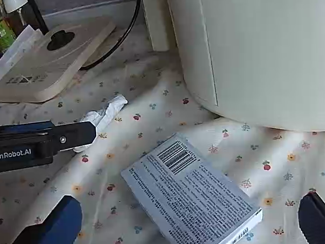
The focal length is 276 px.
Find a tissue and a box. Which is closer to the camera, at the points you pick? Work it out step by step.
Tissue: pixel (104, 112), depth ≈ 26.2 cm
Box: pixel (194, 204), depth ≈ 18.9 cm
Compare the depths: 18.9 < 26.2
Closer to the camera: box
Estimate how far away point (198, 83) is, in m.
0.254
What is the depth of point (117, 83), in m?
0.356
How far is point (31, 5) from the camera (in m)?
0.480
